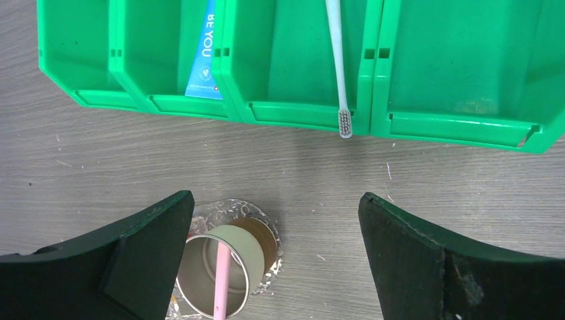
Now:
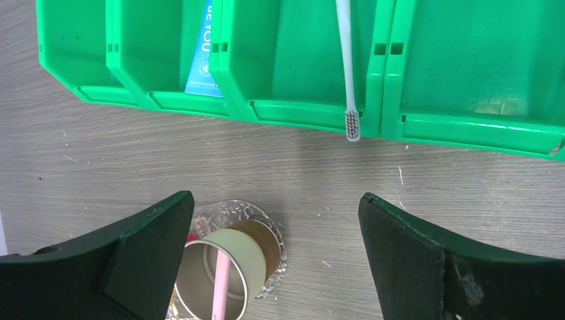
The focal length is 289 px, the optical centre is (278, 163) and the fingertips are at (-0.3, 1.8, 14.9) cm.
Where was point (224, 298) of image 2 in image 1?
[226, 291]
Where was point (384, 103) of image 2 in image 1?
[373, 103]
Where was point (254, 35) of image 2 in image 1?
[250, 41]
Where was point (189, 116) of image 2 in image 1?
[188, 118]
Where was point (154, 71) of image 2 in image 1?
[153, 76]
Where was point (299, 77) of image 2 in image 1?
[294, 80]
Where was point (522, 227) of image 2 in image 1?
[497, 215]
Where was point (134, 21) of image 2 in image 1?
[136, 27]
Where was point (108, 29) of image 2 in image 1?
[112, 35]
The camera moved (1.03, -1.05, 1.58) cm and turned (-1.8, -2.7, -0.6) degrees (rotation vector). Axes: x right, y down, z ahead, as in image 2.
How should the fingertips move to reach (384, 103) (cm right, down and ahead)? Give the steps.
In image 1: (373, 103)
Lens distortion: small, but there's too little parallax to triangulate reliably
Depth: about 19.0 cm
Right of the camera = (x - centre x) * depth / focal length = (384 - 278) * 19.0 / 289 = 7.0 cm
Down from the camera = (y - centre y) * depth / focal length = (103 - 163) * 19.0 / 289 = -3.9 cm
From the fingertips = (right, down, depth) - fingertips = (7.0, -3.9, 19.0) - (-0.3, 1.8, 14.9) = (7.3, -5.7, 4.1) cm
Would the fingertips close on that exact spot? no
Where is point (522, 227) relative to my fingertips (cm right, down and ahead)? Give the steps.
In image 1: (497, 215)
Lens distortion: small
Without the rotation = (497, 215) rotated by (1.8, 2.7, 0.6) degrees = (517, 210)
Shift in y = 210 - 227 = -17 px
Pixels from centre = 210 - 163 = 47 px
Depth = (focal length * move down - pixels from centre * move ahead) / shift = (289 * (-1.05) - 47 * 1.58) / (-17) = (-303.45 - 74.26) / (-17) = -377.71 / (-17) = 22.2 cm
Right of the camera: about 18.9 cm
Down from the camera: about 5.0 cm
From the fingertips = (right, down, depth) - fingertips = (18.9, 5.0, 22.2) - (-0.3, 1.8, 14.9) = (19.2, 3.2, 7.3) cm
Would the fingertips close on that exact spot? no
